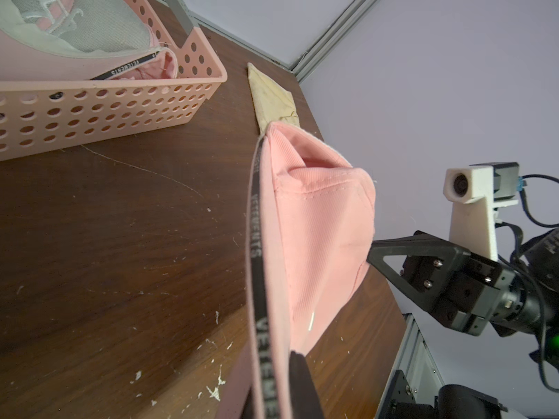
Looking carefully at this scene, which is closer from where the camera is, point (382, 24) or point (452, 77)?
point (452, 77)

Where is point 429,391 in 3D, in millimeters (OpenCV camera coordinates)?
(341, 387, 514)

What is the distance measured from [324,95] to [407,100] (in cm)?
22.0

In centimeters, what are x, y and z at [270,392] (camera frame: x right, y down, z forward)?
(-0.2, 3.6, 4.6)

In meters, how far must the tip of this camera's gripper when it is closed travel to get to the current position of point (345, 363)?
0.337

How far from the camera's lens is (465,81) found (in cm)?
51.8

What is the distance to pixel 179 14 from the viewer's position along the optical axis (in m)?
0.288

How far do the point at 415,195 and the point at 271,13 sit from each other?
503 millimetres

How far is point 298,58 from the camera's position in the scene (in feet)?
2.243

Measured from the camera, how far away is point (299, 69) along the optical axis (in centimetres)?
70.5

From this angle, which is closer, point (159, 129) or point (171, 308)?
point (171, 308)

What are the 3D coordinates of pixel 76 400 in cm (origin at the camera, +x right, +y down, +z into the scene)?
(-14.1, 12.4, 14.9)

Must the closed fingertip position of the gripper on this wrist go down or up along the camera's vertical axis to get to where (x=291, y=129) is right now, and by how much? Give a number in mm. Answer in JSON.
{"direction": "up", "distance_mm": 100}

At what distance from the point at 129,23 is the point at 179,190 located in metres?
0.165

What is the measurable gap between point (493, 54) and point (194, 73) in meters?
0.563

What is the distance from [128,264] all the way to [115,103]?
0.429 ft

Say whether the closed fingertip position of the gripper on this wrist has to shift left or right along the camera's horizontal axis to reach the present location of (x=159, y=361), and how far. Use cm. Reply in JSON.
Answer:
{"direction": "left", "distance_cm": 10.2}

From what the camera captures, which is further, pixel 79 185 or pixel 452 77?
pixel 452 77

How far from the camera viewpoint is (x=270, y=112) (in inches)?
19.33

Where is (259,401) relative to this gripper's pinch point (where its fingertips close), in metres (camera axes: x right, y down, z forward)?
(-0.002, -0.020, -0.045)

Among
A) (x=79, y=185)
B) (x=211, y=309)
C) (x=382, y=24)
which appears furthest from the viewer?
(x=382, y=24)

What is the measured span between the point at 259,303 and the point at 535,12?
690 mm

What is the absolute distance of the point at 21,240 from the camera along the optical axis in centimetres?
16.6

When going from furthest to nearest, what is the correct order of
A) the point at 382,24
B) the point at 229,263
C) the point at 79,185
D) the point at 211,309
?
the point at 382,24, the point at 229,263, the point at 211,309, the point at 79,185

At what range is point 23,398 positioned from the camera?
0.134 m

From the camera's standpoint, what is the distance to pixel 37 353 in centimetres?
14.7

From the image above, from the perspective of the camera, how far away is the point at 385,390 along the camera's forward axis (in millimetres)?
408
